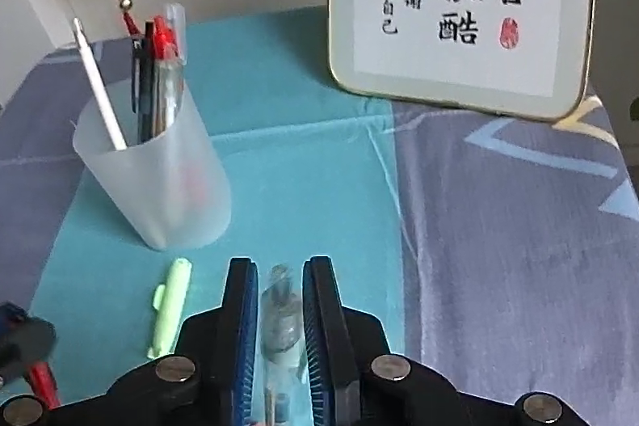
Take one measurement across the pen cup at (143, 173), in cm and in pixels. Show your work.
Actual size ≈ 6.9 cm
Endpoints: (105, 190), (211, 145)
Apparent size = sqrt((211 - 105)^2 + (190 - 145)^2) = 115 px
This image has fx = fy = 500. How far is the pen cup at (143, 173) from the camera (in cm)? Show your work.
Depth = focal length * actual size / apparent size = 500 * 6.9 / 115 = 30.0 cm
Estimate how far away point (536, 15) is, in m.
0.290
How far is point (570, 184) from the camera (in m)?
0.272
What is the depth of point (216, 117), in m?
0.404
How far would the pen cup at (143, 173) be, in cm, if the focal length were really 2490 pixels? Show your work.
Depth = focal length * actual size / apparent size = 2490 * 6.9 / 115 = 149.4 cm
